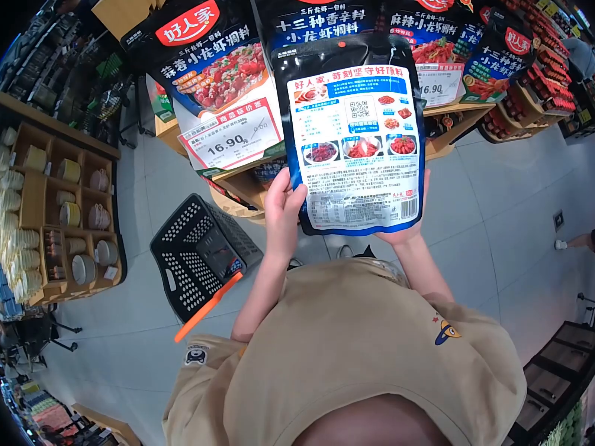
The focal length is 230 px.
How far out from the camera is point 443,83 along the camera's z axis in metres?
0.313

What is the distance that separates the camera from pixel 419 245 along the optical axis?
31.5 cm

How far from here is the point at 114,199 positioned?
1702 millimetres

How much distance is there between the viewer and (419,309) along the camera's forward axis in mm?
235

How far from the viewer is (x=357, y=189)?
245mm

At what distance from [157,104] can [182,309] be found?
810 millimetres

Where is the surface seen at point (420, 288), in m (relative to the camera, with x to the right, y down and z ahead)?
(0.209, 0.111, 0.337)

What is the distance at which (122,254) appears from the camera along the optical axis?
158.9 centimetres

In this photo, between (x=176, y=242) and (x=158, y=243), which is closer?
(x=158, y=243)

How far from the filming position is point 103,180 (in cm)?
160.0

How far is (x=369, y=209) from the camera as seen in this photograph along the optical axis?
24.9 cm

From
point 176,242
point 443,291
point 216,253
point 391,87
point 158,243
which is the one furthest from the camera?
point 216,253

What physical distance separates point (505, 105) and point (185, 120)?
6.739 feet

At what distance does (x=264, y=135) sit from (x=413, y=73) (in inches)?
9.66

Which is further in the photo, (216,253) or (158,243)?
(216,253)

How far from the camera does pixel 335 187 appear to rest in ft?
0.839

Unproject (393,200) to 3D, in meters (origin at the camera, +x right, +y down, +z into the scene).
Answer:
(0.110, -0.027, 0.245)

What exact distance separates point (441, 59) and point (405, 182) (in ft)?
1.124

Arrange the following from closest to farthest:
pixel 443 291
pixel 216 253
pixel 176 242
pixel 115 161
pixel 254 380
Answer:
pixel 254 380
pixel 443 291
pixel 176 242
pixel 216 253
pixel 115 161

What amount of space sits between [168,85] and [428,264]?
0.527 metres

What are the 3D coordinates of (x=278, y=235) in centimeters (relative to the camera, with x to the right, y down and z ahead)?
(-2.3, 1.5, 26.6)

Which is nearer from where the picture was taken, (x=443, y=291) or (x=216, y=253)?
(x=443, y=291)

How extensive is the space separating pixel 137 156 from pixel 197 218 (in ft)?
4.234
